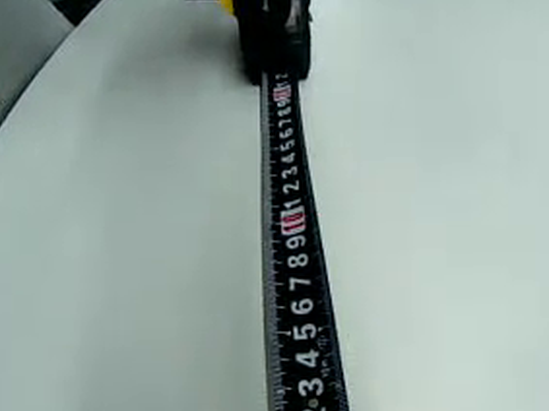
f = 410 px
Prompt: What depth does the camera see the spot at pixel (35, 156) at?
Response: Close to 262 millimetres.

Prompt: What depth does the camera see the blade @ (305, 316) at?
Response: Close to 138 millimetres.

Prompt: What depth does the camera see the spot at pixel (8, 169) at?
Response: Close to 260 millimetres.

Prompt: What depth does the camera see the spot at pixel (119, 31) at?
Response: Close to 392 millimetres.

